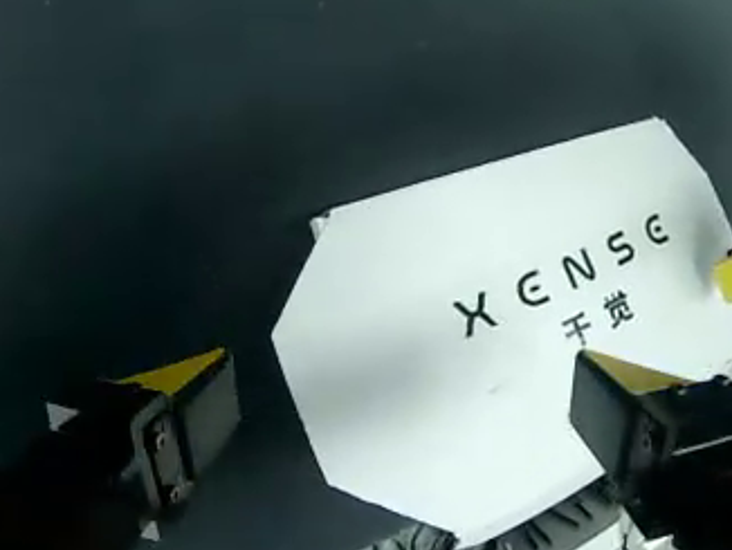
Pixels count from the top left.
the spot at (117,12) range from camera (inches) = 7.7
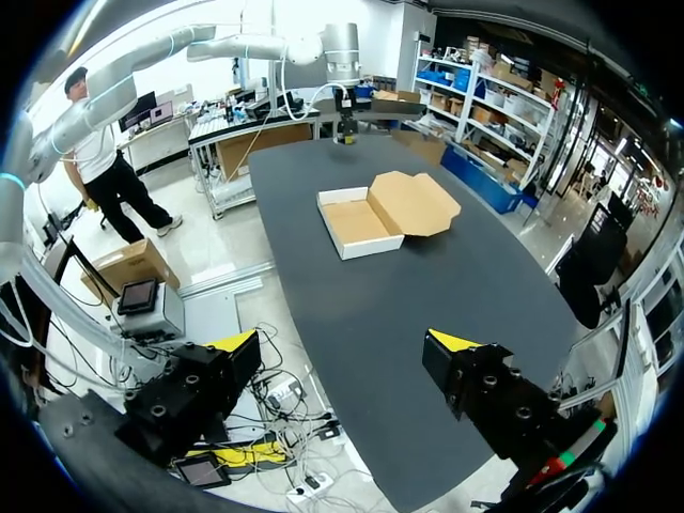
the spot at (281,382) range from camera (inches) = 35.7
